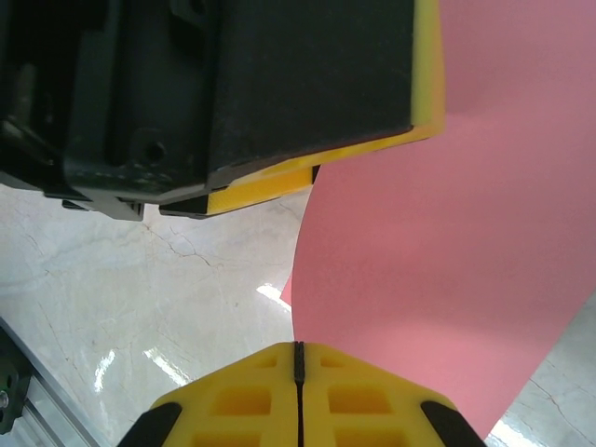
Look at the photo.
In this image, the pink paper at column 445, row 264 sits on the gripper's right.
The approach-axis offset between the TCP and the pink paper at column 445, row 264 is 51mm.
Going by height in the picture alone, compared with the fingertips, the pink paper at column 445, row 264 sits higher.
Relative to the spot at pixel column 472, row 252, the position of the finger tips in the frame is lower.
